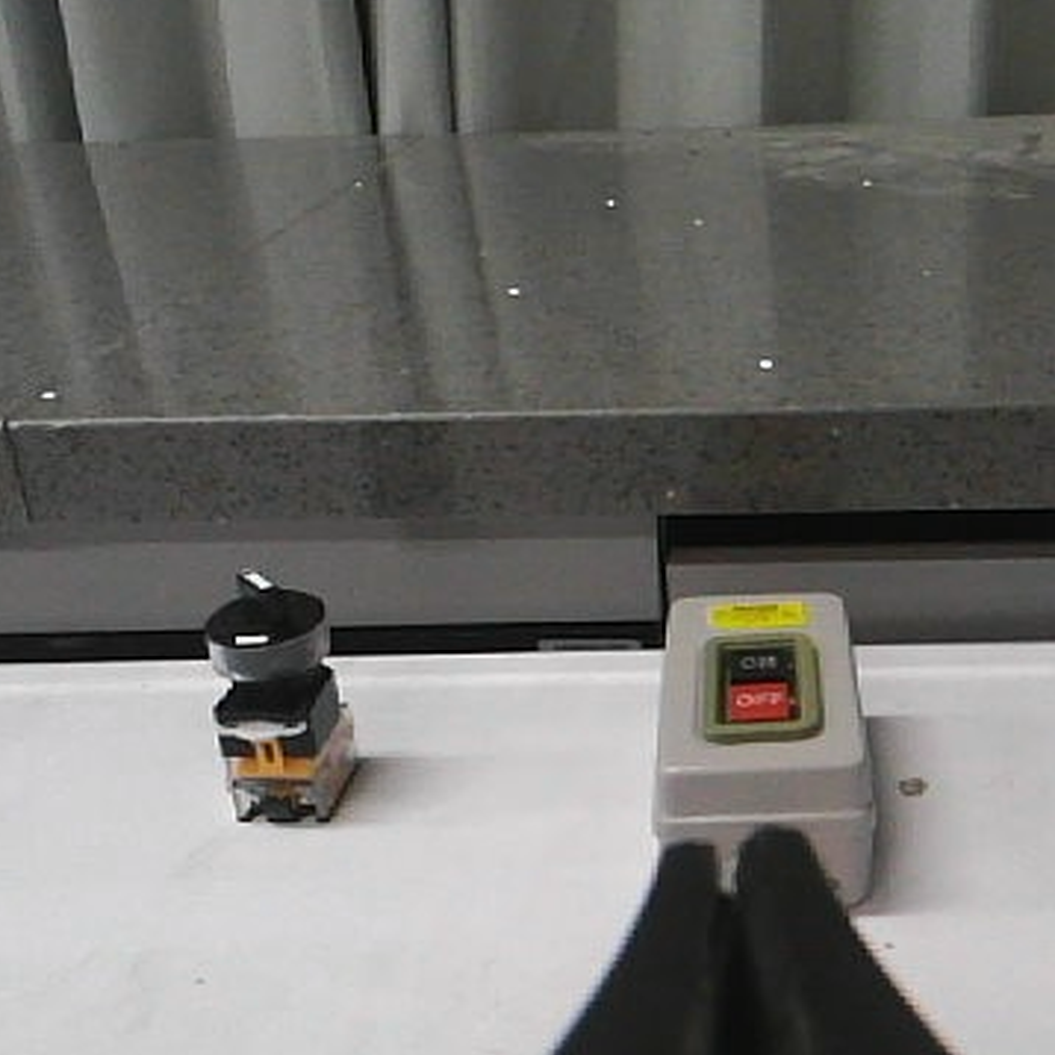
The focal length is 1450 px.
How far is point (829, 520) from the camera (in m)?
0.53
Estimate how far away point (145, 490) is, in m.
0.51
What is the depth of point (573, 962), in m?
0.39
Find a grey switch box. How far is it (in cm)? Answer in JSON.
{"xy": [761, 702], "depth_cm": 40.2}
